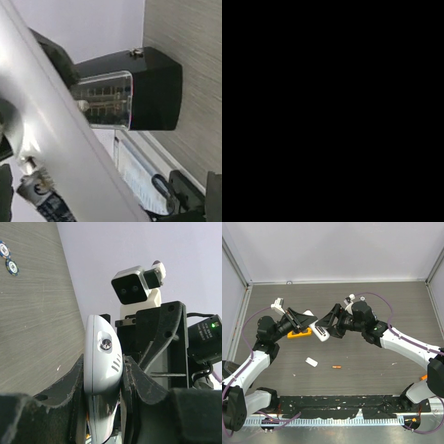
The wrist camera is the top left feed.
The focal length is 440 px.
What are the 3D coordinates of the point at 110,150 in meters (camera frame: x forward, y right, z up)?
(0.820, 0.000, -0.073)

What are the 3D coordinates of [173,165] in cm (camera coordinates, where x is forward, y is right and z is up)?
(60.5, 8.5, -7.5)

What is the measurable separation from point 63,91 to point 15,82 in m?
0.014

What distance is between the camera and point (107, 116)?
563 mm

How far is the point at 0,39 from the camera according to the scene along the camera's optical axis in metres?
0.136

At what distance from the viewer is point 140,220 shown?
130 mm

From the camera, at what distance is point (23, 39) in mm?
137

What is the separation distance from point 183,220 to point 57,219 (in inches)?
15.06

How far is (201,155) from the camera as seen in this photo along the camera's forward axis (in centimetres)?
53.8

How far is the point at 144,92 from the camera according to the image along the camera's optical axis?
553 millimetres

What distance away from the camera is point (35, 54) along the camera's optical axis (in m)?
0.136

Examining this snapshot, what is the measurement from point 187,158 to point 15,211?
1.120 feet

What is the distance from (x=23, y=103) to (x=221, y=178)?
6.4 centimetres

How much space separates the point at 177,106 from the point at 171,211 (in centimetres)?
14.6

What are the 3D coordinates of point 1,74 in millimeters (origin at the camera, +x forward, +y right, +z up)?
(139, -34, 11)

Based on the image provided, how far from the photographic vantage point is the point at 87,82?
54.7 centimetres

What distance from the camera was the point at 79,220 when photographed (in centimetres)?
13.4
